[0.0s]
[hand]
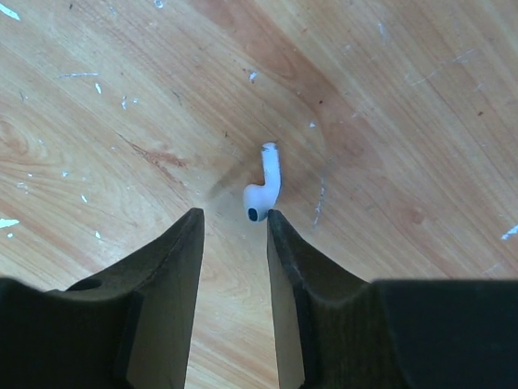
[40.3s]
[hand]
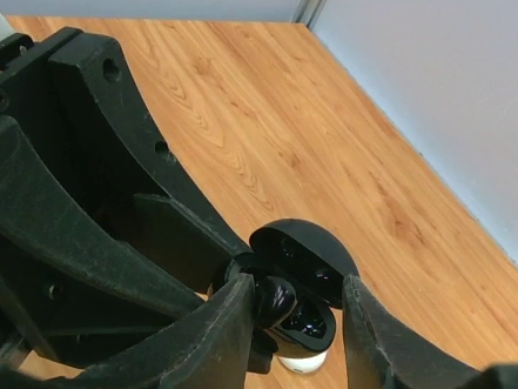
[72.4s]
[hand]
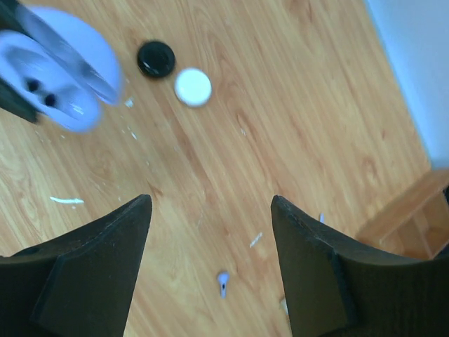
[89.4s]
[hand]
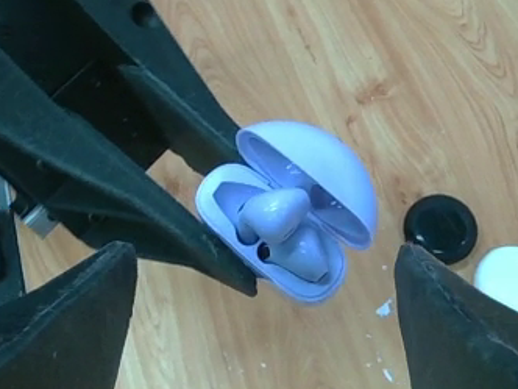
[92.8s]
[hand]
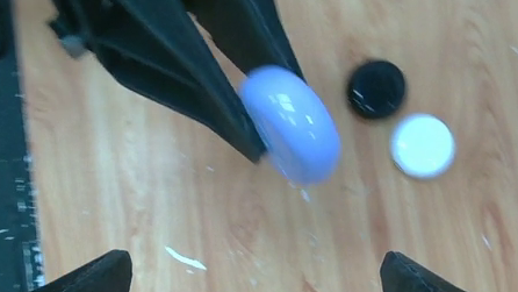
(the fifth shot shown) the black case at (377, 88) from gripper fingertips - 24.7 cm
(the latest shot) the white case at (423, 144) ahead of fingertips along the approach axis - 18.0 cm
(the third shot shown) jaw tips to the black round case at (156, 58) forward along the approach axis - 24.1 cm
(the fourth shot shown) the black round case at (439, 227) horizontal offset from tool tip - 10.5 cm right
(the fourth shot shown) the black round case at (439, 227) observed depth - 40.2 cm
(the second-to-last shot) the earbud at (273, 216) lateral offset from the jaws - 0.2 cm right
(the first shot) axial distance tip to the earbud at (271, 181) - 1.3 cm
